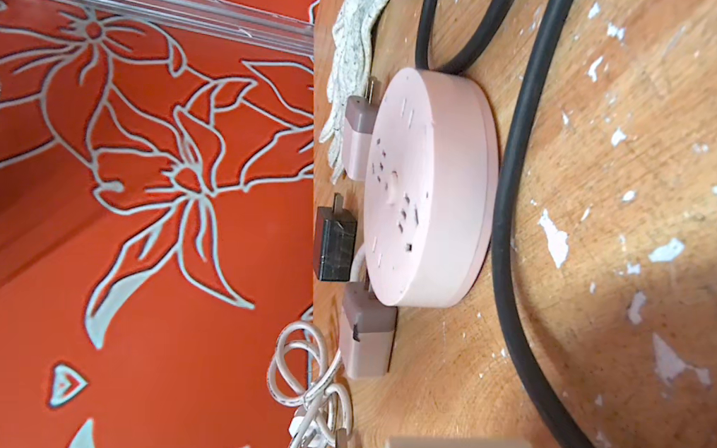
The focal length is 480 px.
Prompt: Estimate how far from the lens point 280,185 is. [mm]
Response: approximately 733 mm

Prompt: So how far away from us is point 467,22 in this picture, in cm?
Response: approximately 22.1 cm

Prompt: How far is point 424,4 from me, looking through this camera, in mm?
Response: approximately 264 mm

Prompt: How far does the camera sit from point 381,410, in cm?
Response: approximately 31.3 cm

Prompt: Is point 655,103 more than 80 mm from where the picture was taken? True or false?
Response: true

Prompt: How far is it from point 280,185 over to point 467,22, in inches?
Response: approximately 21.1 in

